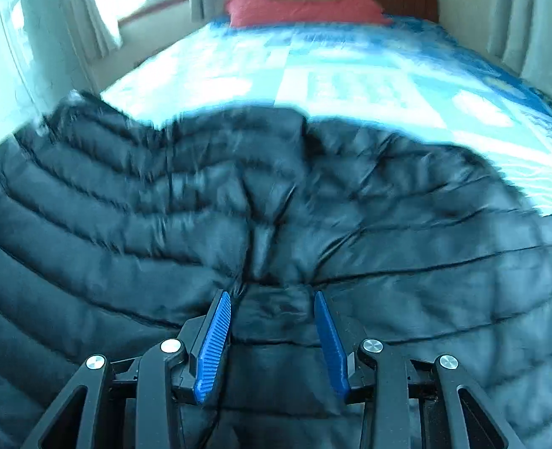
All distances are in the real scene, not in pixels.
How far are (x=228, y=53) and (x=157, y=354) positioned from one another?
0.752 m

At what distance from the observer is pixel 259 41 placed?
686 millimetres

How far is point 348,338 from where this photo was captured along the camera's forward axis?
80mm

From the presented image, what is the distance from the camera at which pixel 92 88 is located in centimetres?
174.5

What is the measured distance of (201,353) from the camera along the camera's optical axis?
7.2 cm

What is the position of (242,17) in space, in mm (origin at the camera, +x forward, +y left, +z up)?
(987, 165, 1036)

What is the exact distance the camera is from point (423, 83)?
380 millimetres

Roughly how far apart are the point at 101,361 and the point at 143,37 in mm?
2229

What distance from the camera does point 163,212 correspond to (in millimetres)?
180

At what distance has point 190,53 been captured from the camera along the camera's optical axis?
70.7 centimetres

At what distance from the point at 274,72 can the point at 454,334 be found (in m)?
0.494

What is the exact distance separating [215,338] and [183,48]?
109.4cm

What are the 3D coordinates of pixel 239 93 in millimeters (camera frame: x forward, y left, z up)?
(387, 59, 216)

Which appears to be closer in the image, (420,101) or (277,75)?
(420,101)

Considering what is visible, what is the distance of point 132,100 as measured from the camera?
468 millimetres

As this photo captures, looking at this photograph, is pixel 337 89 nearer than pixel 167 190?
No

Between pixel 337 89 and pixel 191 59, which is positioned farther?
pixel 191 59
